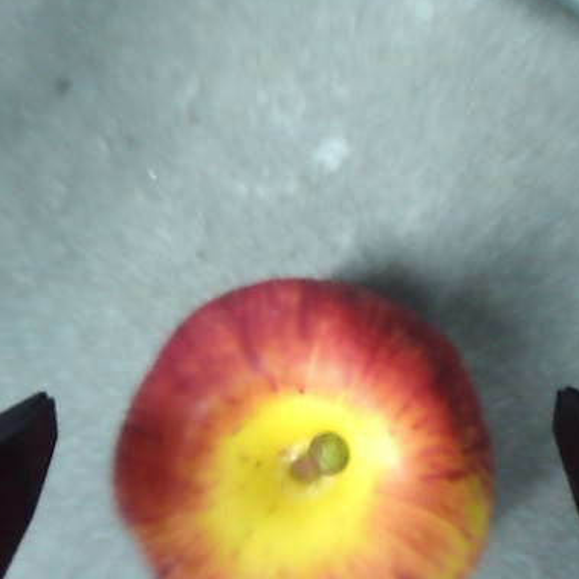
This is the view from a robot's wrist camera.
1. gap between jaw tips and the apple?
~0.5 inches
